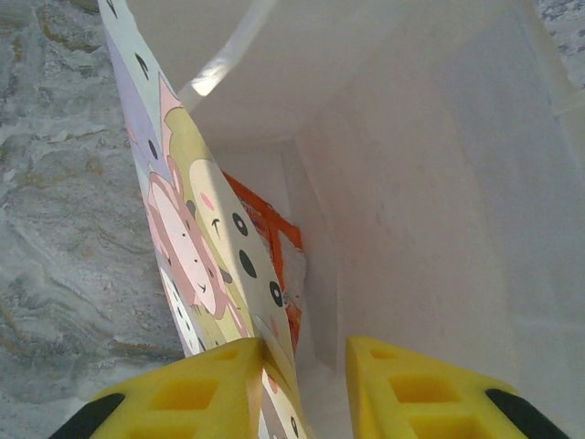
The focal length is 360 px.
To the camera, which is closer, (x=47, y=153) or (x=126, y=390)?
(x=126, y=390)

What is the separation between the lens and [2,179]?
0.282 m

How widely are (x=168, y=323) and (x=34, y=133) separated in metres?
0.193

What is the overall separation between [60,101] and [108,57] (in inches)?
2.32

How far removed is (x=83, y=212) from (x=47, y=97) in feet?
0.337

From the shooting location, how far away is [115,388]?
6.6cm

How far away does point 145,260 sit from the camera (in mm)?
310

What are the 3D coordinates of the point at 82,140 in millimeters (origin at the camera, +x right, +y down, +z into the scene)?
(-184, -68, 305)

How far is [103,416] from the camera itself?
0.057 meters

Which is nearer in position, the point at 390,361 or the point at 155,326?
the point at 390,361

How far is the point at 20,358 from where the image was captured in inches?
10.68

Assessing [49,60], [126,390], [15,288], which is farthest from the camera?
[49,60]

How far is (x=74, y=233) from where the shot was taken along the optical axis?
294 mm

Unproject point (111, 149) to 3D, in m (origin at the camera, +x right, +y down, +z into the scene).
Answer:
(-0.163, -0.062, 0.312)

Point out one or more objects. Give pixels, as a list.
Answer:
- red-orange packet [274,229]

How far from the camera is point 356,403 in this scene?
7.7cm

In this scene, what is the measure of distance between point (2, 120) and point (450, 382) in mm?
364

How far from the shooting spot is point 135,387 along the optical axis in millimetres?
66
